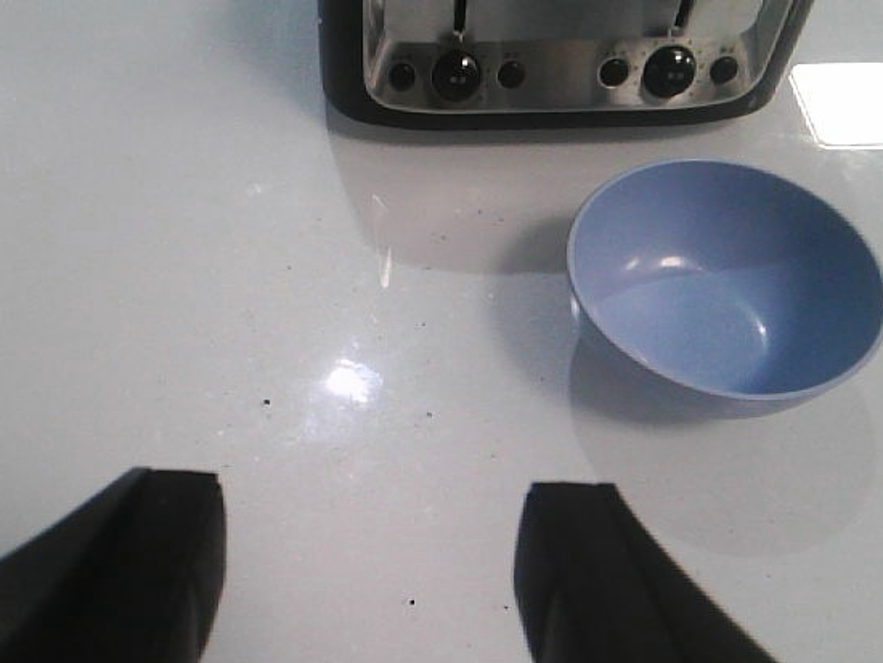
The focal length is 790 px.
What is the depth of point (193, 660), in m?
0.09
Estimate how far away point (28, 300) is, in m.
0.42
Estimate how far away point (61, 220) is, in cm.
45.2
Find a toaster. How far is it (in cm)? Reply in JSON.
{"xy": [405, 63], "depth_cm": 43.7}
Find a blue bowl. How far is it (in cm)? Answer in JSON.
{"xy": [723, 281], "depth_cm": 40.4}
